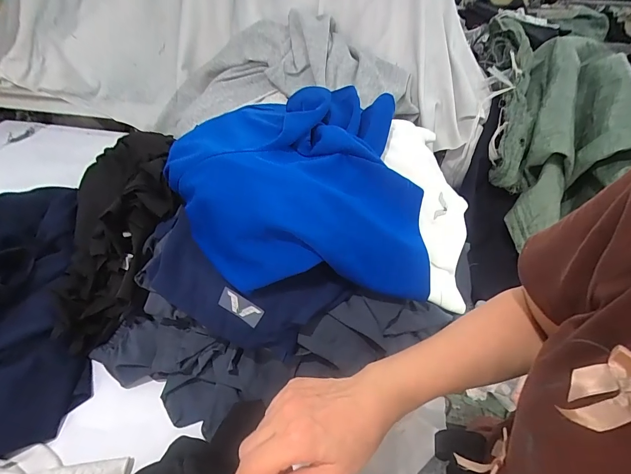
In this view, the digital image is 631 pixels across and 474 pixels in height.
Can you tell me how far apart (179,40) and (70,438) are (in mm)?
939

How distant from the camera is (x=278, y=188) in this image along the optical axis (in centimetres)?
40.6

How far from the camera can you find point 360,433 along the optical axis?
0.856 feet

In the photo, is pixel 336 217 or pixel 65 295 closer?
pixel 336 217

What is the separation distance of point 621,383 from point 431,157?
515mm

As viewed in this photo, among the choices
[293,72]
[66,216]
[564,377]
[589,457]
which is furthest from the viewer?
[293,72]

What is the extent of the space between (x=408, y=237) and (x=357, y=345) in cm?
15.4

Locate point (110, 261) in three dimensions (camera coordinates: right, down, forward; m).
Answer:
(-0.315, 0.038, 0.538)

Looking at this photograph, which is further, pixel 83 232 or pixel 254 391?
pixel 83 232

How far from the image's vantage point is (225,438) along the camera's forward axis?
44.6 centimetres

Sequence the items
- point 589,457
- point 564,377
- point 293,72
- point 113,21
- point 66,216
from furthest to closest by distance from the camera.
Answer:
point 113,21 → point 293,72 → point 66,216 → point 564,377 → point 589,457

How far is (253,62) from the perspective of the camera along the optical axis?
31.39 inches

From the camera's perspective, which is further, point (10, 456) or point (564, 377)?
point (10, 456)

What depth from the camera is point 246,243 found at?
38.8cm

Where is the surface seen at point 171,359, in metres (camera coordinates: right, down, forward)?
(-0.193, 0.164, 0.469)

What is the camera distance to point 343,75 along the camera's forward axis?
0.773 meters

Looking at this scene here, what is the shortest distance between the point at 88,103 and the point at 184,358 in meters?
0.928

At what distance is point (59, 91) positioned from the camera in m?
1.032

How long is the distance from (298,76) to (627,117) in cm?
73.3

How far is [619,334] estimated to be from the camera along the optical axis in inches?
7.14

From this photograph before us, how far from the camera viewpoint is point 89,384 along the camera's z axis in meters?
0.498

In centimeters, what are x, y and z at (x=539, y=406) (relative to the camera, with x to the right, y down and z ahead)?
(13.1, 9.9, 20.4)

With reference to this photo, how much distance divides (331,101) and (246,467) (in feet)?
1.660
